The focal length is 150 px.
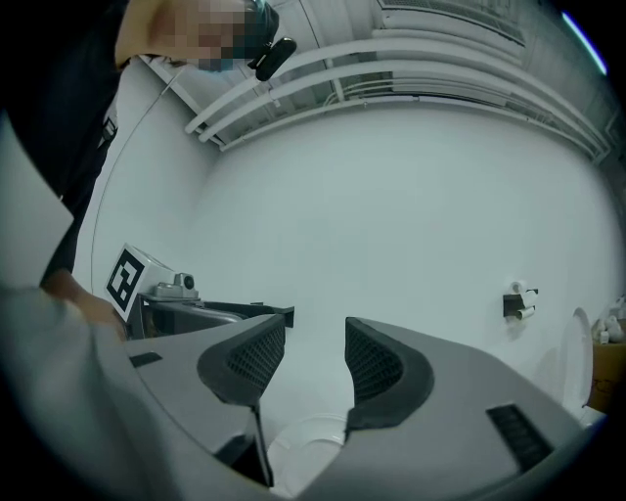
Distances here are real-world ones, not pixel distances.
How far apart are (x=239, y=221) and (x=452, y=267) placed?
48.56 inches

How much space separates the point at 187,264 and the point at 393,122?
201.6 cm

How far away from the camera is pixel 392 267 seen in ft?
1.902

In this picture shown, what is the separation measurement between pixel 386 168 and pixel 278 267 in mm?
806

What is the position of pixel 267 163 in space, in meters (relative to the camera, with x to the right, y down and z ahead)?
(-0.383, -0.645, 1.064)

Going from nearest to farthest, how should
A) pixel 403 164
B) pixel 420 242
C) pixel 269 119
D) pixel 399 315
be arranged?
pixel 399 315 < pixel 420 242 < pixel 403 164 < pixel 269 119

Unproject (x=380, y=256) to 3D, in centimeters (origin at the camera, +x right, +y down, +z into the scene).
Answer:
(28.0, 5.4, 61.0)

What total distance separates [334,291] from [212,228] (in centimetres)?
105.0

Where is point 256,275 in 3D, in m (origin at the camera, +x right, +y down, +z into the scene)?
(-0.324, 0.171, 0.774)

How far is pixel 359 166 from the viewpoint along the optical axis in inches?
30.96

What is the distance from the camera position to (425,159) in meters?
0.670

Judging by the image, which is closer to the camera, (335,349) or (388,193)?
(335,349)

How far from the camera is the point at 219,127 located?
1069mm

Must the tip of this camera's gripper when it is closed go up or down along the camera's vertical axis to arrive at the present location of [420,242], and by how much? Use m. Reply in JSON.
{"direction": "up", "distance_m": 0.063}

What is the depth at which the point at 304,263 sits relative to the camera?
70.8cm

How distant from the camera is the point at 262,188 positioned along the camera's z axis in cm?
98.0

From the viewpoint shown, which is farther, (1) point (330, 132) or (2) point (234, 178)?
(2) point (234, 178)

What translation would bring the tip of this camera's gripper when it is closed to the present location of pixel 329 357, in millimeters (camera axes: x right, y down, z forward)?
(66, 432, 434)

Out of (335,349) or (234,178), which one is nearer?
(335,349)

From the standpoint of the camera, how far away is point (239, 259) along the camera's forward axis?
2.783 ft

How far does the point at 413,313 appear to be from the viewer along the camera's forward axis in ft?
1.632

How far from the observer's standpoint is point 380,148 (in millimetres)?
787

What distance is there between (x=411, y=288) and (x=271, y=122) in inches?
78.57

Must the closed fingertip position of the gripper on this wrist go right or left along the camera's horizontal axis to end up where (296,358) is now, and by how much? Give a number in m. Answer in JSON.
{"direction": "left", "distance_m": 0.078}

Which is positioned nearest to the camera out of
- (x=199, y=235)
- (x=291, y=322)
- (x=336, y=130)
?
(x=291, y=322)

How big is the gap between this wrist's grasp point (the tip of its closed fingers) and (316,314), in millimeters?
572

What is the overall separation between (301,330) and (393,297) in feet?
1.391
